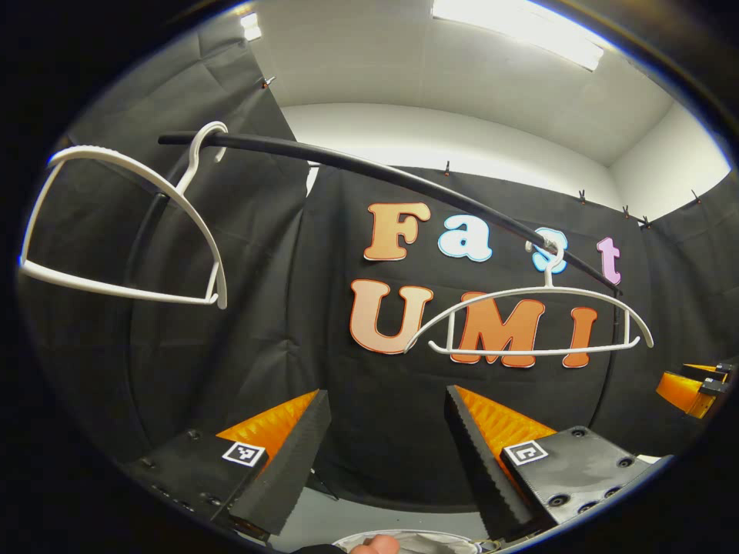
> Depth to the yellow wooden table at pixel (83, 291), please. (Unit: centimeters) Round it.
No yellow wooden table in view, so I can't say.
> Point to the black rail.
(373, 171)
